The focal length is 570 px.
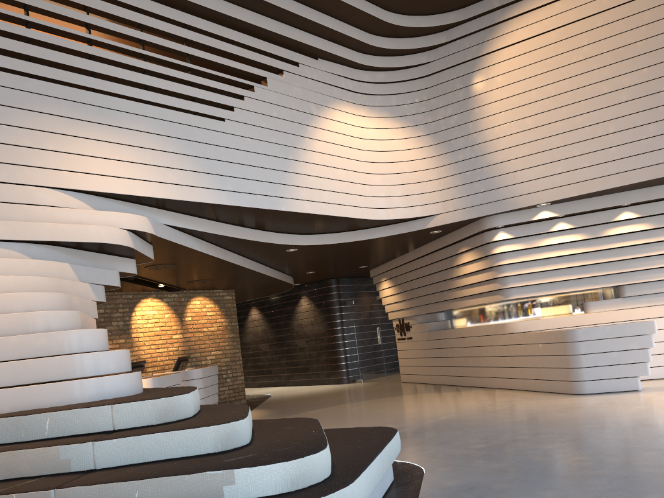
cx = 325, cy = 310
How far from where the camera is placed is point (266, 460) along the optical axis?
3.03m

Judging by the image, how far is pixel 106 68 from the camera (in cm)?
593

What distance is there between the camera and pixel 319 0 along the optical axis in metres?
7.53

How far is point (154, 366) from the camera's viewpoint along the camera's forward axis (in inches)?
445

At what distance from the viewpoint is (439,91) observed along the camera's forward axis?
8.80m

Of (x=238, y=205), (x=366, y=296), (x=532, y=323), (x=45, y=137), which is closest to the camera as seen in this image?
(x=45, y=137)

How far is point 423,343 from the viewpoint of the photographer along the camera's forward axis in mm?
11884

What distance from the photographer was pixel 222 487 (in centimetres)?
292

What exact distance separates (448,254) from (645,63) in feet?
13.1

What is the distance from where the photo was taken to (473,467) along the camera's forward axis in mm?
4565

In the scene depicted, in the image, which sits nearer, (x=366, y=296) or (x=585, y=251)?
(x=585, y=251)

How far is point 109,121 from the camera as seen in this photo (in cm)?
588

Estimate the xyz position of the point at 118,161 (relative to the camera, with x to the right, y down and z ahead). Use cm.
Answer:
(-213, -155, 590)

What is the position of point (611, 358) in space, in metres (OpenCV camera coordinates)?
(3.84, 0.65, 7.68)

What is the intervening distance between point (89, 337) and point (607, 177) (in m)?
6.72

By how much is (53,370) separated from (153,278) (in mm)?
5836

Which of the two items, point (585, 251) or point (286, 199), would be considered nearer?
point (286, 199)

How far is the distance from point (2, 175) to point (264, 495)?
13.1 ft

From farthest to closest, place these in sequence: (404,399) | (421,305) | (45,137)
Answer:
1. (421,305)
2. (404,399)
3. (45,137)

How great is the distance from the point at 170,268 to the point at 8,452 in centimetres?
568

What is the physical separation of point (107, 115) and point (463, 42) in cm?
544

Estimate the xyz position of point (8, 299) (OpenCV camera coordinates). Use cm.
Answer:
(-245, -8, 443)

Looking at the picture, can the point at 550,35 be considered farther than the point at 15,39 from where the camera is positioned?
Yes
